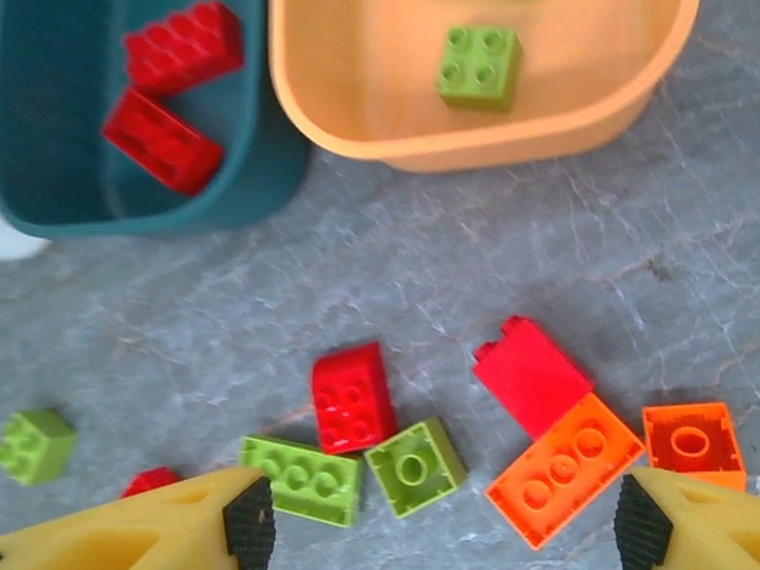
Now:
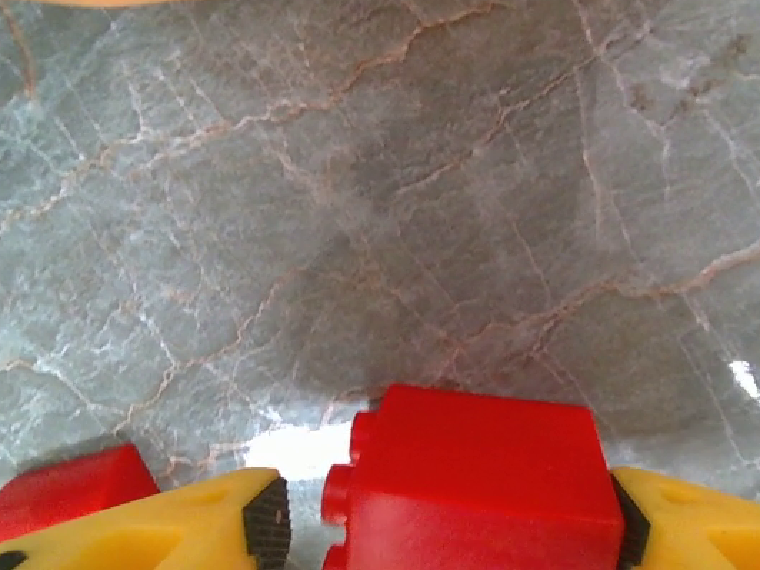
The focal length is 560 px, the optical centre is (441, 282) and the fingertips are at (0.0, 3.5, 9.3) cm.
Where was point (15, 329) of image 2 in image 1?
[344, 288]
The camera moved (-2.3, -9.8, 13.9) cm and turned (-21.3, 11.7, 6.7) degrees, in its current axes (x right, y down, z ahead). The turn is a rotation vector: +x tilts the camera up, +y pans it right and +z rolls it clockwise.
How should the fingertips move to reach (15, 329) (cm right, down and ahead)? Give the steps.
In image 1: (344, 288)
Lens distortion: small
With the camera's turn undone = (344, 288) rotated by (21.3, -11.7, -6.7) degrees = (196, 84)
Shift in y = 84 - 329 = -245 px
Pixels from centre = 84 - 282 = -198 px
Depth = (focal length · move down - pixels from centre · move ahead) / shift = (560 · (-9.8) - (-198) · 13.9) / (-245) = (-5488 - (-2752.2)) / (-245) = -2735.8 / (-245) = 11.2 cm
Right of the camera = (x - centre x) · depth / focal length = (15 - 441) · 11.2 / 560 = -8.5 cm
Down from the camera = (y - centre y) · depth / focal length = (329 - 282) · 11.2 / 560 = 0.9 cm
Offset = (right, down, depth) - fingertips = (-8.5, 0.9, 11.2) - (0.0, 3.5, 9.3) = (-8.5, -2.6, 1.9) cm
Between the fingers? no
